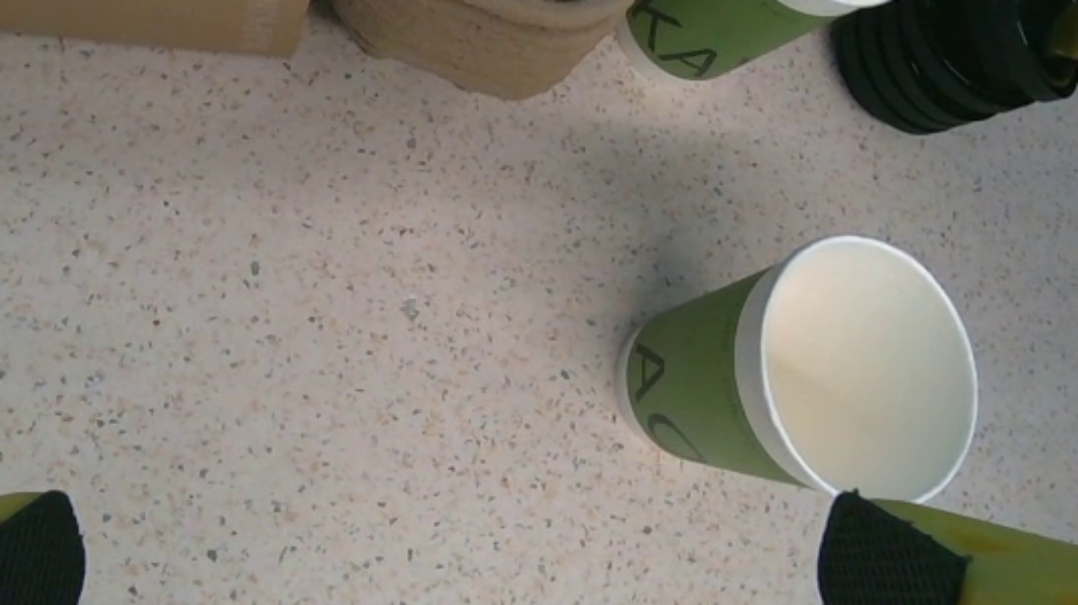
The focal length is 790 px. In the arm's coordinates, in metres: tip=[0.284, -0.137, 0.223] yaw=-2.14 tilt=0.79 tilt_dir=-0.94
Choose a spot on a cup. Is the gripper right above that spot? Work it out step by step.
Cup: pixel (824, 372)
Where the gripper would land: (256, 475)
Error right in the picture ≈ 0.212 m
Error up in the picture ≈ 0.040 m
Picture right, in the arm's axes = (cos(yaw), sin(yaw)) = (cos(-2.14), sin(-2.14)) = (-0.539, -0.842)
Picture up, in the arm's axes = (-sin(yaw), cos(yaw)) = (0.842, -0.539)
Move = error right · picture right + error up · picture up = 0.212 · (-0.539, -0.842) + 0.040 · (0.842, -0.539) = (-0.081, -0.200) m
Goal = tip + move = (0.284, -0.137) + (-0.081, -0.200) = (0.203, -0.337) m
Distance to move = √((-0.081)² + (-0.200)²) = 0.216 m
Lined up (within 0.02 m)? 0.216 ≥ 0.02, so no
